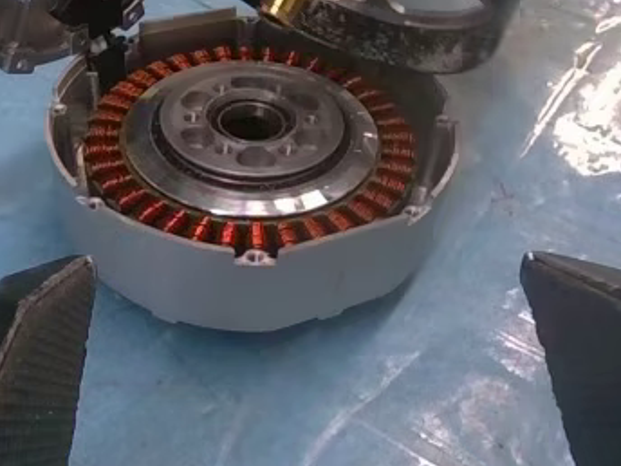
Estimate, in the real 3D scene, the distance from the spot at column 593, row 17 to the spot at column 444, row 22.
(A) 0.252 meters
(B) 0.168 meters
B
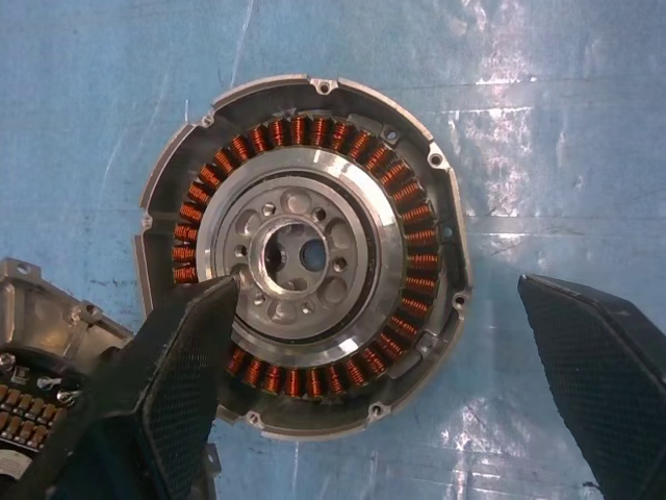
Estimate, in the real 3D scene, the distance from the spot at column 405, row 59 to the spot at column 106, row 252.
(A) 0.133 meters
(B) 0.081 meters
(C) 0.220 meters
A
